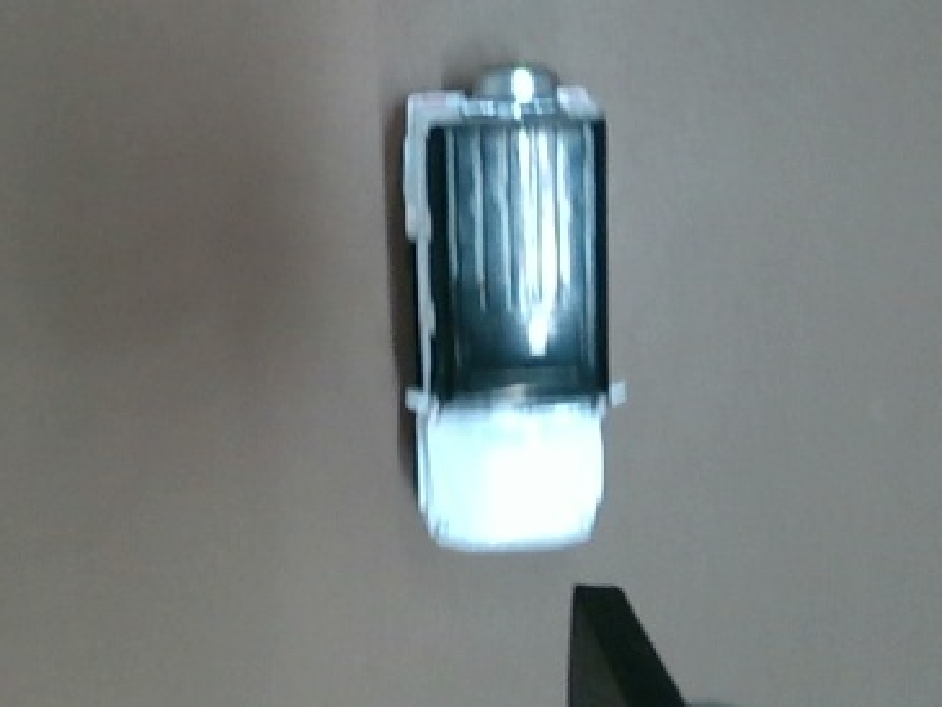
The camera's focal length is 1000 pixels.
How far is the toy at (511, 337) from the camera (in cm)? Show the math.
Actual size ≈ 12.7 cm
Opposite edges: (508, 68), (514, 550)
Apparent size = sqrt((514 - 508)^2 + (550 - 68)^2) = 482 px
Distance = focal length * actual size / apparent size = 1000 * 12.7 / 482 = 26.3 cm
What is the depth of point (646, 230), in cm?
28.8
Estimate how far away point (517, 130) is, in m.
0.238
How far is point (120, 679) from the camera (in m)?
0.305
